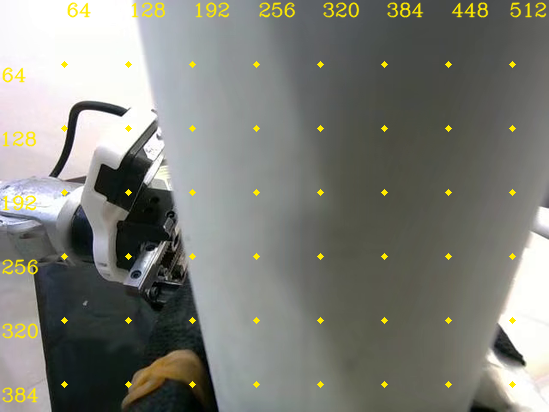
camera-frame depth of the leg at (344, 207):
0.05 m
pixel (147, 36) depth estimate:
0.05 m
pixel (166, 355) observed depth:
0.06 m
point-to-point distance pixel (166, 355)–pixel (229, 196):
0.04 m
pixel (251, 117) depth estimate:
0.04 m
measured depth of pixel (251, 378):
0.06 m
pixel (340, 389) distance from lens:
0.06 m
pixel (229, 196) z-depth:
0.05 m
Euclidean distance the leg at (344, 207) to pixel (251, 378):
0.04 m
